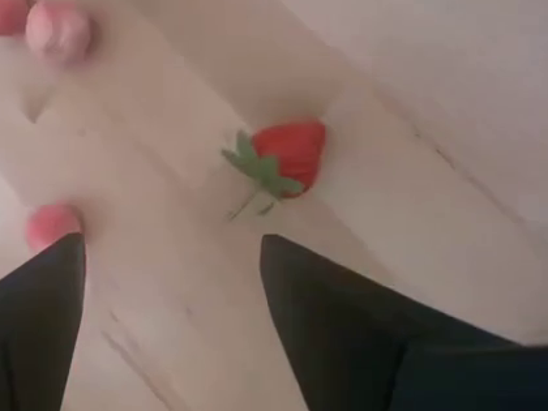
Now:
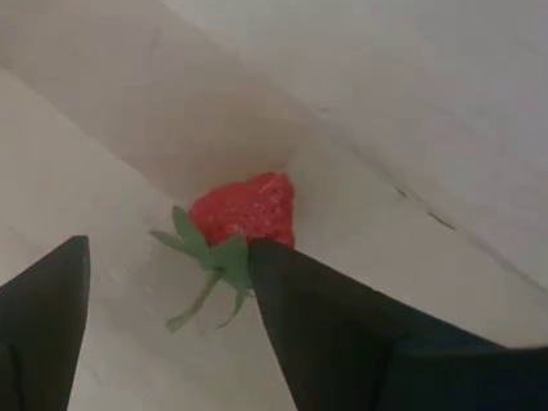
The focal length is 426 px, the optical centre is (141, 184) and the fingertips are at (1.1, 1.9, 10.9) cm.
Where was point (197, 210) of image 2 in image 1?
[256, 138]
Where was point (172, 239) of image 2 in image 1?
[234, 156]
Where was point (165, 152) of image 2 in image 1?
[244, 90]
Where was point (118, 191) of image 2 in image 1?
[206, 115]
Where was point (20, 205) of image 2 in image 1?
[141, 118]
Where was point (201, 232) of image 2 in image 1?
[256, 153]
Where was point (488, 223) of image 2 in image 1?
[483, 164]
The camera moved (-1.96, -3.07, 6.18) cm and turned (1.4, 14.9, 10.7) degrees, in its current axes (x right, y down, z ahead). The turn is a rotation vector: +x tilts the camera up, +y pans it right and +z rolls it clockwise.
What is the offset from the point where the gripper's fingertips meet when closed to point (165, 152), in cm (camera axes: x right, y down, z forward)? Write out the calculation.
Match in image 1: (244, 90)
Lens distortion: small
Corrected for the turn = (244, 90) rotated by (-1.4, -14.9, -10.7) degrees = (114, 96)
Parallax in y = 96 - 152 = -56 px
Pixels from centre = 96 - 184 = -88 px
Depth = (focal length * move down - pixels from centre * move ahead) / parallax = (426 * (-3.07) - (-88) * 6.18) / (-56) = (-1307.82 - (-543.84)) / (-56) = -763.98 / (-56) = 13.6 cm
Right of the camera = (x - centre x) * depth / focal length = (165 - 141) * 13.6 / 426 = 0.8 cm
Down from the camera = (y - centre y) * depth / focal length = (152 - 184) * 13.6 / 426 = -1.0 cm
Offset = (right, down, depth) - fingertips = (0.8, -1.0, 13.6) - (1.1, 1.9, 10.9) = (-0.3, -2.9, 2.7) cm
Between the fingers? no
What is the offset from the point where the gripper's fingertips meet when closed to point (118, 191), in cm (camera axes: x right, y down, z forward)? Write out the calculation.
Match in image 1: (206, 115)
Lens distortion: small
Corrected for the turn = (206, 115) rotated by (-1.4, -14.9, -10.7) degrees = (82, 125)
Parallax in y = 125 - 191 = -66 px
Pixels from centre = 125 - 184 = -59 px
Depth = (focal length * move down - pixels from centre * move ahead) / parallax = (426 * (-3.07) - (-59) * 6.18) / (-66) = (-1307.82 - (-364.62)) / (-66) = -943.2 / (-66) = 14.3 cm
Right of the camera = (x - centre x) * depth / focal length = (118 - 141) * 14.3 / 426 = -0.8 cm
Down from the camera = (y - centre y) * depth / focal length = (191 - 184) * 14.3 / 426 = 0.2 cm
Offset = (right, down, depth) - fingertips = (-0.8, 0.2, 14.3) - (1.1, 1.9, 10.9) = (-1.9, -1.7, 3.4) cm
Between the fingers? no
